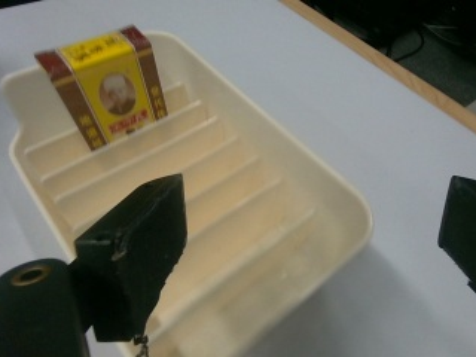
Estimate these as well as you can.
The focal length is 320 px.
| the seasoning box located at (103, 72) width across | 0.058 meters. |
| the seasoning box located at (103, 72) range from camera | 0.187 meters. |
